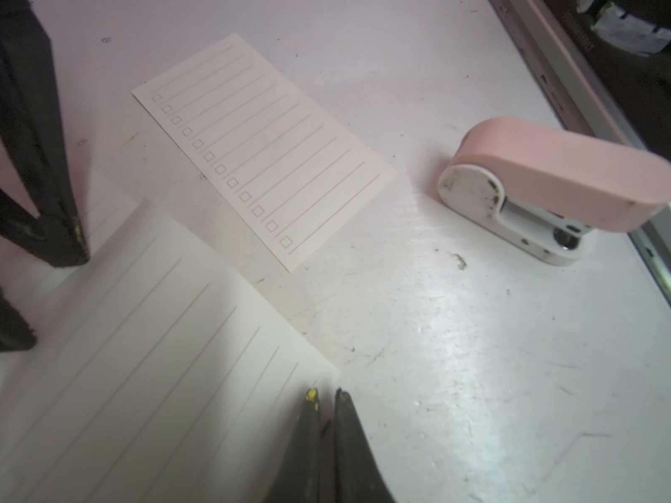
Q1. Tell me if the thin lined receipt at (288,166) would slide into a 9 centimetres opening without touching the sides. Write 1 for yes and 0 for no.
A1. 1

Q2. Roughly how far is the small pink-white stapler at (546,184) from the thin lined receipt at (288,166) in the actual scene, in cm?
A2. 10 centimetres or so.

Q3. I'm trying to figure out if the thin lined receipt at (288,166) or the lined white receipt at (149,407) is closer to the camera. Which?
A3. The lined white receipt sits closer.

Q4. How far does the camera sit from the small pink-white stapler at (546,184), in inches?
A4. I'd estimate 4 inches.

